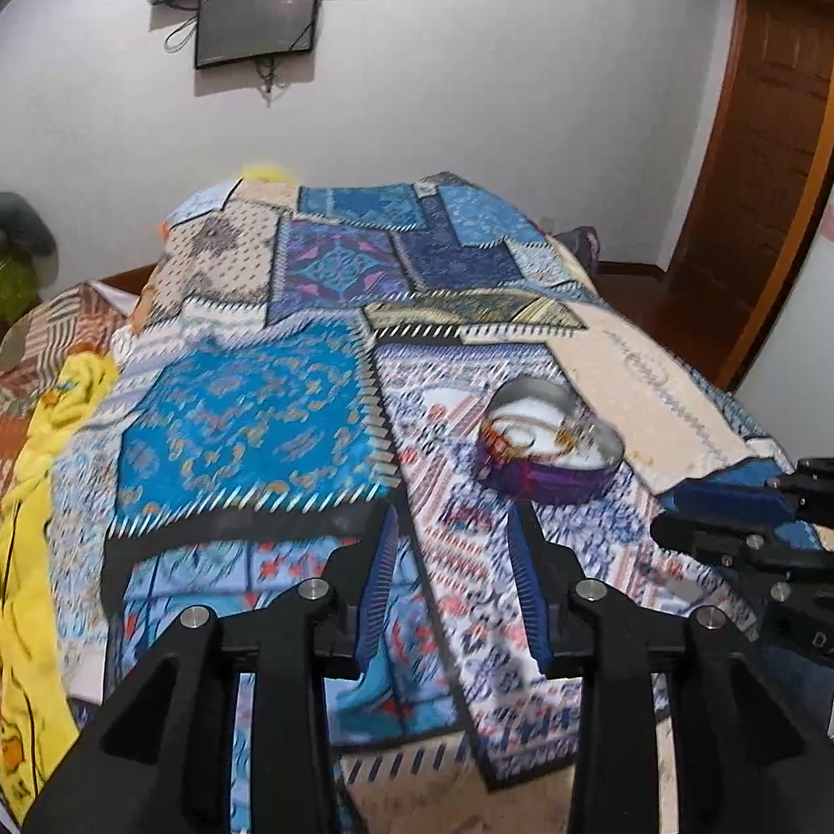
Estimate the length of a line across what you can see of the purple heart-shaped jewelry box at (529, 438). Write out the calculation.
True span ≈ 9.3 cm
Edge pixels: (483, 417), (613, 478)
Span in pixels = √((613 − 483)² + (478 − 417)²) = 144 px
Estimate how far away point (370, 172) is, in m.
1.286
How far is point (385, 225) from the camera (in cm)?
72.0
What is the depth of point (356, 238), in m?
0.608
